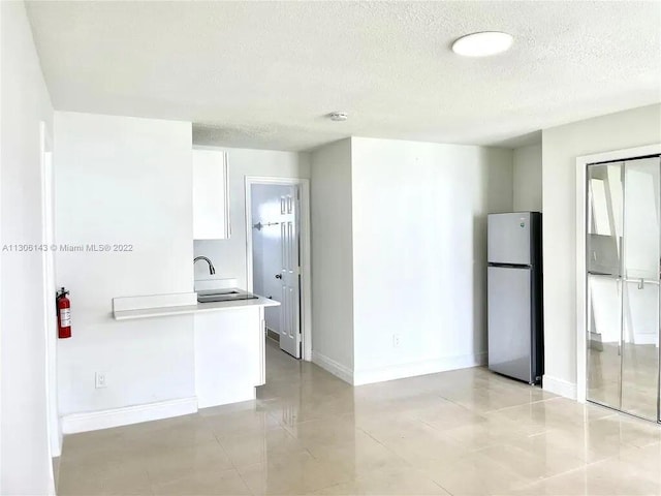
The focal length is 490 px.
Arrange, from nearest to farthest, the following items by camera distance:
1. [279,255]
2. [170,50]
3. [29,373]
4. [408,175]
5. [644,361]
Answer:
1. [29,373]
2. [170,50]
3. [644,361]
4. [408,175]
5. [279,255]

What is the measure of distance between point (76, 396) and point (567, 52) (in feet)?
12.6

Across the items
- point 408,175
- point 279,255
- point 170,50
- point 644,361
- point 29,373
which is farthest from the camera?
point 279,255

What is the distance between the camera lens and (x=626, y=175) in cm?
372

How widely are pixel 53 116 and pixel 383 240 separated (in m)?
2.93

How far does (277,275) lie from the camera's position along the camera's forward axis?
6094mm

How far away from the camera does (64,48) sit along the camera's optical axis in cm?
231

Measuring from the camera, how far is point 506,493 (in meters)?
2.68

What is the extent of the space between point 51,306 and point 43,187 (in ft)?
2.63

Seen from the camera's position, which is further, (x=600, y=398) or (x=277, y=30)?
(x=600, y=398)

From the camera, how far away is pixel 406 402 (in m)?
4.16

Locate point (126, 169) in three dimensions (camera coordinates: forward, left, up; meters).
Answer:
(3.69, 1.55, 0.59)

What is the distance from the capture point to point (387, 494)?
105 inches

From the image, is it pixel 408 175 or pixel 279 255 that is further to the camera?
pixel 279 255

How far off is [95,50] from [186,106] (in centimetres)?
106

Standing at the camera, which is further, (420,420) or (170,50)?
(420,420)

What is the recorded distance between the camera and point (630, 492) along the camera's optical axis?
2680 millimetres

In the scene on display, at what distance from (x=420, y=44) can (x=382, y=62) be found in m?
0.28

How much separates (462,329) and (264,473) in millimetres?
2949

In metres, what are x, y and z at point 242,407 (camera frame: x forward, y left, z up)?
(4.05, 0.74, -1.33)

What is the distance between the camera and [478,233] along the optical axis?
5238 mm

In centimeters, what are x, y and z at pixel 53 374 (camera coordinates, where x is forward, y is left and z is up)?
(319, 182, -83)

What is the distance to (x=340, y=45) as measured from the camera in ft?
7.57
